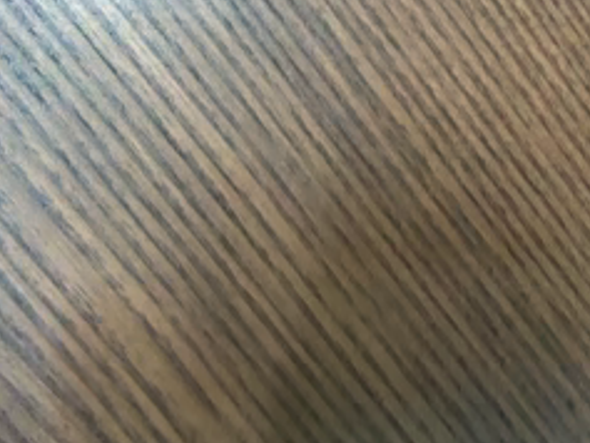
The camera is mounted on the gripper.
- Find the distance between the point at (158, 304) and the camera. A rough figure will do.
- 0.12m
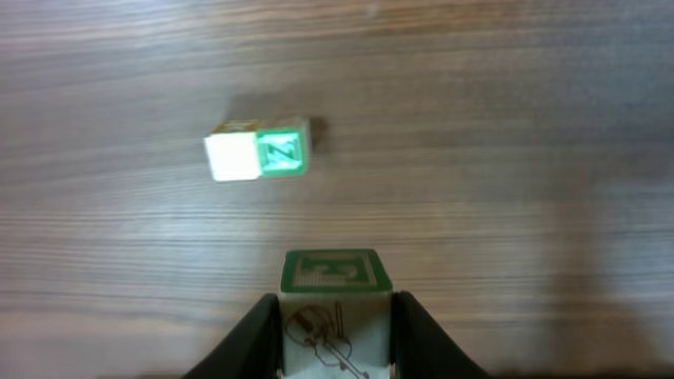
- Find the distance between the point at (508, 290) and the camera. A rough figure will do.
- 0.30m
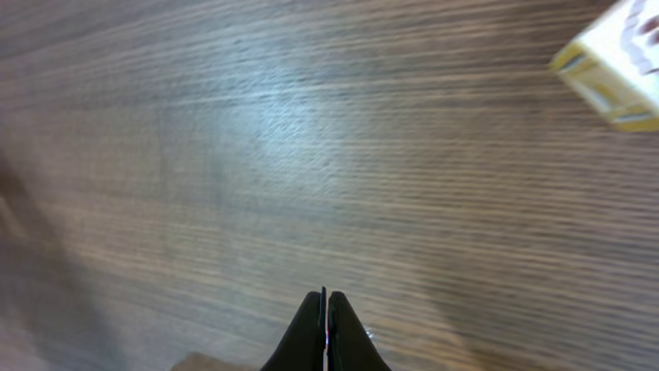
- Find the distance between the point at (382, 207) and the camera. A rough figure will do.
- 0.13m
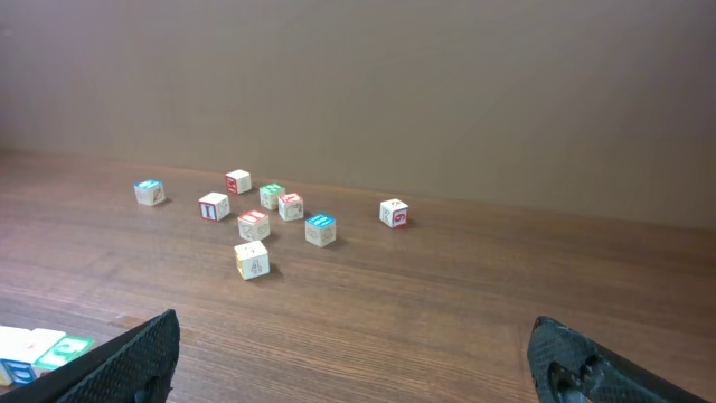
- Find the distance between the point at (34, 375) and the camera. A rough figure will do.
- 0.27m
